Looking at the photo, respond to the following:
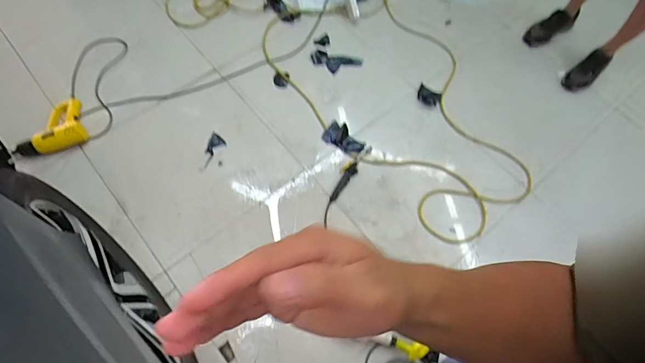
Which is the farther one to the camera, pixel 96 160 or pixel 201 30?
pixel 201 30

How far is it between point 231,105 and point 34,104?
80.5 centimetres

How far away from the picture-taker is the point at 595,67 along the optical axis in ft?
5.755

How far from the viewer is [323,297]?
0.196 metres

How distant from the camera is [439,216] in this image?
146.5 centimetres

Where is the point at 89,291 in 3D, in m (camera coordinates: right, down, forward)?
(-0.294, 0.139, 0.499)

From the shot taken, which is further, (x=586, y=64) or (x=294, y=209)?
(x=586, y=64)

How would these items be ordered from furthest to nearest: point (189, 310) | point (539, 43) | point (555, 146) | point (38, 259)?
point (539, 43), point (555, 146), point (38, 259), point (189, 310)

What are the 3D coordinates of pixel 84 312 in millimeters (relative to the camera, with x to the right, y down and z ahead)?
(-273, 150, 455)

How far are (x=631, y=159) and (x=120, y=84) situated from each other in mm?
2240

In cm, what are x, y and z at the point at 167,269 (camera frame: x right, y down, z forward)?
(-52.1, 29.5, 132.9)

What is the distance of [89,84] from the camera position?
1.643 m

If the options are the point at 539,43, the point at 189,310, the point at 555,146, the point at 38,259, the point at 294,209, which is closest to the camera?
the point at 189,310

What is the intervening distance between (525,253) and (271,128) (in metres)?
1.106

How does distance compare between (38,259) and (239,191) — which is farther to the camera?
(239,191)

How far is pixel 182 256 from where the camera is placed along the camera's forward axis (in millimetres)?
1340

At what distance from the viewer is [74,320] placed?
1.391 ft

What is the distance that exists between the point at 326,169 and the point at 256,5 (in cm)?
91.6

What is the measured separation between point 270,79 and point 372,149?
1.721 feet

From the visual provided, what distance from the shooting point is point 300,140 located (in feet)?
5.188

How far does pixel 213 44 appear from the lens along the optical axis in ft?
5.712

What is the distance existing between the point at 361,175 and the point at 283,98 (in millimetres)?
464

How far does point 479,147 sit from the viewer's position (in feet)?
5.211
